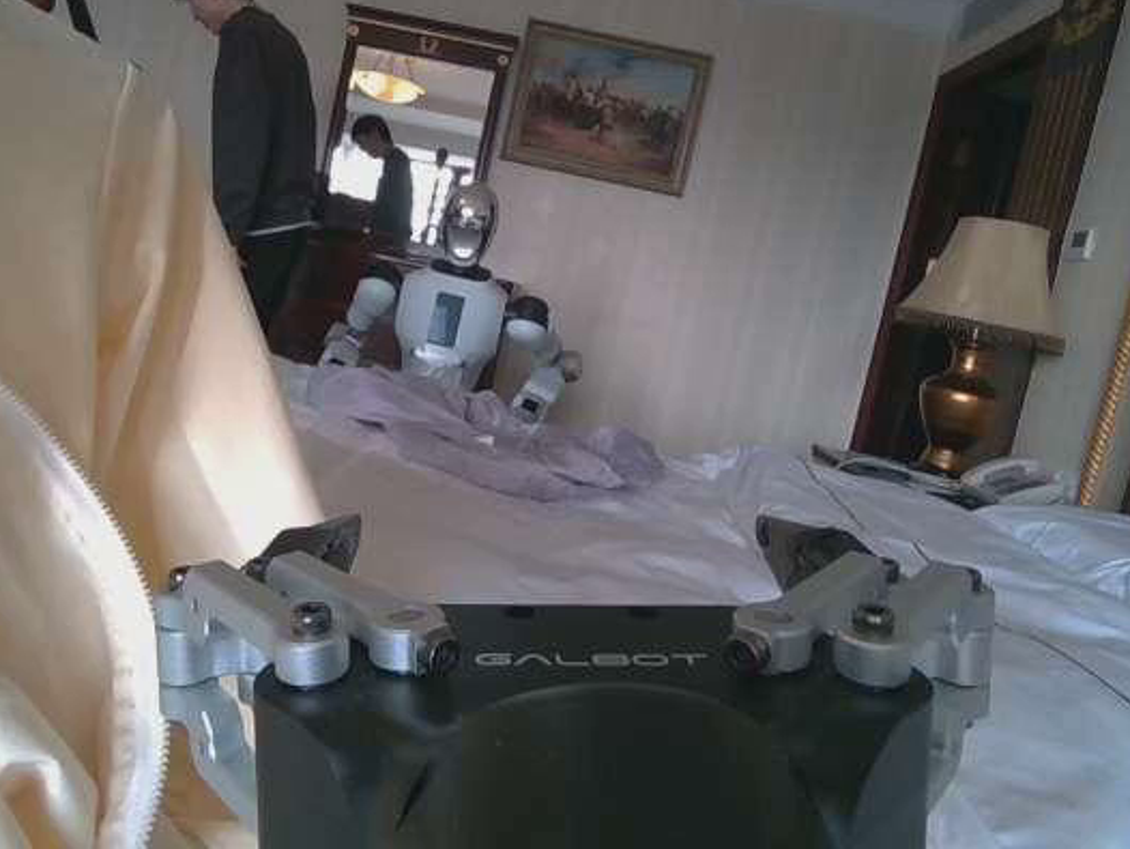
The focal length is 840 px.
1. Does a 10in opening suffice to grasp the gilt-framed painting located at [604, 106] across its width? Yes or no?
No
